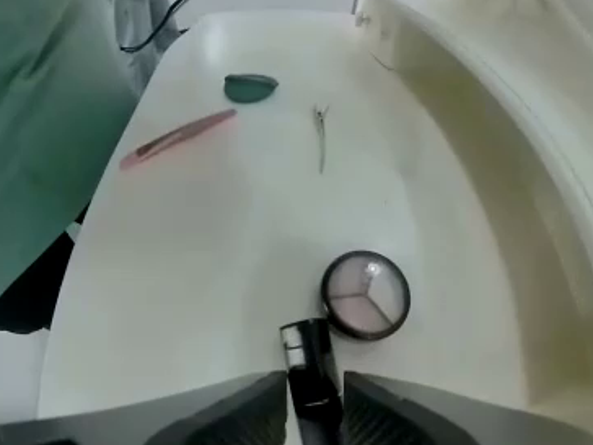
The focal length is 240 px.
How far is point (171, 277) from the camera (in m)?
0.139
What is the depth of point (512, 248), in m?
0.154
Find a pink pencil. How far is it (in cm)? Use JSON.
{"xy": [178, 137], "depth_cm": 18.6}
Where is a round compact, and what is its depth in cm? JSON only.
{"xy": [365, 294], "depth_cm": 13.1}
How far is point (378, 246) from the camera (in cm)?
15.6
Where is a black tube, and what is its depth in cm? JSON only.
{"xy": [313, 405], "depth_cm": 10.3}
